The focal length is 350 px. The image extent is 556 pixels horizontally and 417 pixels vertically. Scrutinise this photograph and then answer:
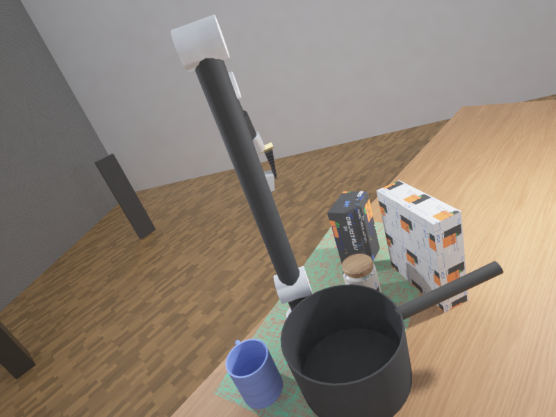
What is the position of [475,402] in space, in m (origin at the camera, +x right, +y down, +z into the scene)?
(0.292, 0.287, 0.525)

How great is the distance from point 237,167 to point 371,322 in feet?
1.274

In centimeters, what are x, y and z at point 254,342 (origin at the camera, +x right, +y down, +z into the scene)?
(-4.3, 24.5, 64.8)

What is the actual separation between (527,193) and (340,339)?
24.69 inches

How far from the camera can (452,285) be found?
21.88 inches

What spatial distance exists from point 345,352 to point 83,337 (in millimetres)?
2096

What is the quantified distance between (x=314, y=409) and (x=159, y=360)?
1.497 m

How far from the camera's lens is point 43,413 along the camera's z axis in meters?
1.759

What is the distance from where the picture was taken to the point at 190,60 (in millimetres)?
483

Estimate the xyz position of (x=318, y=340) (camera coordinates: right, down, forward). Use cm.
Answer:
(8.0, 26.0, 69.7)

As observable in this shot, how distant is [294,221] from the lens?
8.593ft

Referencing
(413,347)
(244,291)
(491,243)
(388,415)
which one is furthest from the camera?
(244,291)

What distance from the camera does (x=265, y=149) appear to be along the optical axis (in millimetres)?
890

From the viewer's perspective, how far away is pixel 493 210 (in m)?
0.884

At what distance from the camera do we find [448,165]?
1.142 m

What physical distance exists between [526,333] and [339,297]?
310mm

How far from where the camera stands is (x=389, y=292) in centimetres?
75.8

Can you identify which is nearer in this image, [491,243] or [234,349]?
[234,349]

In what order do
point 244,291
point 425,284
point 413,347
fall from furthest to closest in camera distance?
point 244,291
point 425,284
point 413,347

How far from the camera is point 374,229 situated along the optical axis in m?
0.857

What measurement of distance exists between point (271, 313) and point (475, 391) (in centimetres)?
41.9

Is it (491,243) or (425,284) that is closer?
(425,284)
